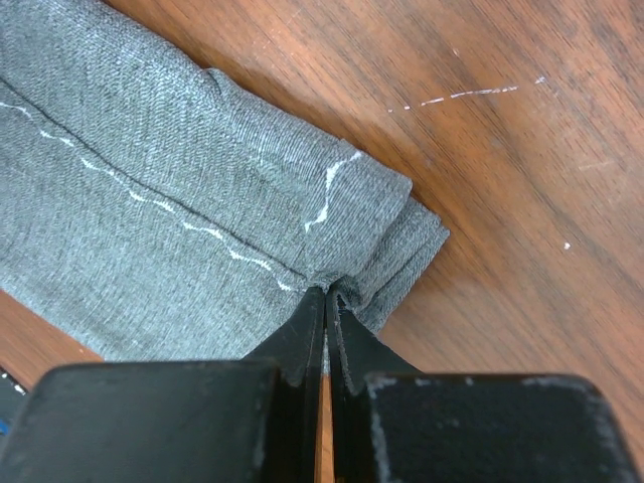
At what distance from the camera does the point at column 413, row 272 appear? -> 0.134 m
From the camera, how far is the point at column 94, row 93? -> 0.145 m
What's the camera depth reading for the point at column 298, row 113? -> 0.135 m
Quick one: depth of the point at column 617, row 232? -> 0.121 m
Compare the point at column 59, row 127 with the point at column 265, row 119: which one is closer to the camera? -> the point at column 265, row 119
If I'm looking through this camera, how far away is the point at column 156, row 86? -> 0.134 m
Between the point at column 265, row 119 and the point at column 94, row 93, how far is it? -> 0.070 m
Please determine how far apart the point at column 298, row 113 and the point at column 59, row 127 are. -> 0.102 m
